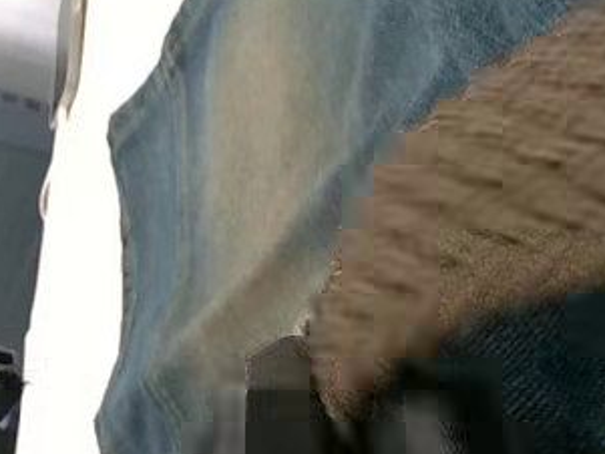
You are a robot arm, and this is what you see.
Would pixel (441, 223) be more than 10 cm from the camera in this shot? (Y/N) Answer: N
From the camera's point of view, is pixel (587, 374) or pixel (17, 384) farther away? Tell me briefly. Answer: Of pixel (17, 384) and pixel (587, 374), the more remote from the camera is pixel (17, 384).
Please estimate how far pixel (441, 223) lies from pixel (306, 213). Tell me briefly. Answer: distance from pixel (441, 223) to pixel (306, 213) is roughly 12.6 cm
